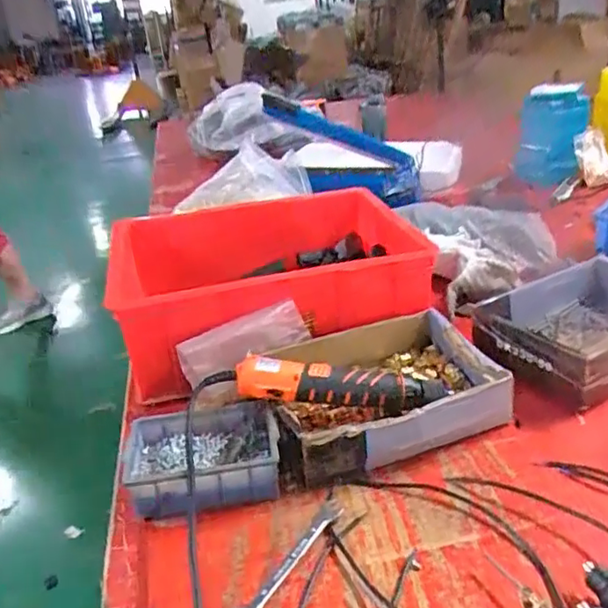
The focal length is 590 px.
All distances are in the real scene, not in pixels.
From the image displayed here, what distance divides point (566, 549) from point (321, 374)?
27.2cm

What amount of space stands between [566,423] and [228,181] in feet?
2.776

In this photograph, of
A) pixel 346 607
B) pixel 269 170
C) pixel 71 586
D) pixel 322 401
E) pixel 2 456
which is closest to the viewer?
pixel 346 607

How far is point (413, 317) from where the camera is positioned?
759 millimetres

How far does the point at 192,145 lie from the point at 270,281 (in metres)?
1.319

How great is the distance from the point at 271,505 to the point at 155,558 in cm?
11.4

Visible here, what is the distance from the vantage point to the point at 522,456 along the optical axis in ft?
2.020

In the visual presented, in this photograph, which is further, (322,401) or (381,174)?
(381,174)

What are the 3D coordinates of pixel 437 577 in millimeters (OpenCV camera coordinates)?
(109, 223, 484)

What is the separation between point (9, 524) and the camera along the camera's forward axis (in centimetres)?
188.2

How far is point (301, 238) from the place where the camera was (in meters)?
1.011

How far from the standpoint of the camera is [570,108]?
1.278m

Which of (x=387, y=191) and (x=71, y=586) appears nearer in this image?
(x=387, y=191)

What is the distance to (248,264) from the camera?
3.385ft

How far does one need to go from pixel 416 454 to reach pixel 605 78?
108.8 centimetres

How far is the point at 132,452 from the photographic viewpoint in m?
0.605

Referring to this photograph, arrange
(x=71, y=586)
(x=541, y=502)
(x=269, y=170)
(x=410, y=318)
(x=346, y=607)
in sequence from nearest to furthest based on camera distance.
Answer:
(x=346, y=607), (x=541, y=502), (x=410, y=318), (x=269, y=170), (x=71, y=586)

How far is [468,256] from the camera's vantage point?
35.53 inches

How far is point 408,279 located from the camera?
0.735m

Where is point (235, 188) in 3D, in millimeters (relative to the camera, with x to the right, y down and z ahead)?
(-147, -249, 1283)

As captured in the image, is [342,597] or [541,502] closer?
[342,597]

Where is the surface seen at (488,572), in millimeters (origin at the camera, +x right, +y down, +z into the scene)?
(150, 218, 482)

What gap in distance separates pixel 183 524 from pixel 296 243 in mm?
560
